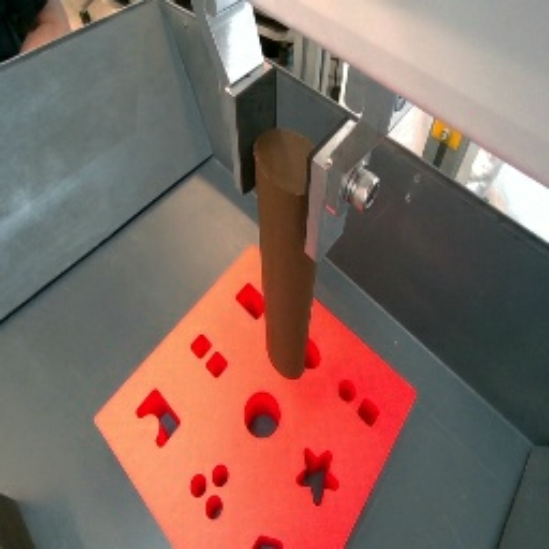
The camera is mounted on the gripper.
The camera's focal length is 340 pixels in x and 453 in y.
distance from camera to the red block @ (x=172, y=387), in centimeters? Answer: Roughly 33.8 cm.
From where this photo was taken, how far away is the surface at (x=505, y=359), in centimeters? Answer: Roughly 35.3 cm from the viewpoint.
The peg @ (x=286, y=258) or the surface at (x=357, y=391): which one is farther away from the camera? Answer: I'd go with the surface at (x=357, y=391).
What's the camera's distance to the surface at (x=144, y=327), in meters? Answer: It's 0.426 m away.
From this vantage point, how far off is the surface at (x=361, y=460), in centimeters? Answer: Maybe 30.7 cm.
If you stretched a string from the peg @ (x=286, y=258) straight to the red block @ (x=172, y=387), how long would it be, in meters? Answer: Close to 0.226 m.
